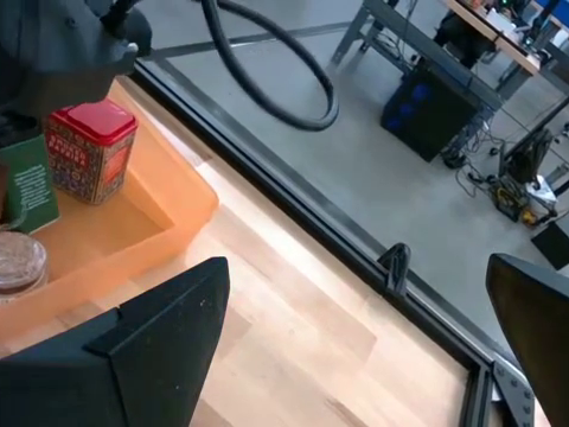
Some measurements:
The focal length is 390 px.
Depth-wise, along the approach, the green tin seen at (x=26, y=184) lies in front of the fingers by 5.7 in.
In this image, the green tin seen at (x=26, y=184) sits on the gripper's left.
